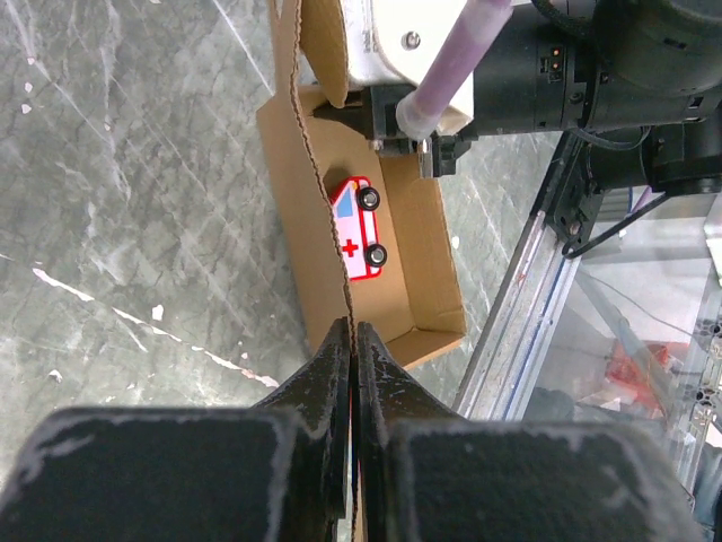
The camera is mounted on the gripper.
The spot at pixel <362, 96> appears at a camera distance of 141 mm.
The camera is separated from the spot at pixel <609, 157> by 450 mm.
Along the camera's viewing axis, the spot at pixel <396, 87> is 137 mm out.
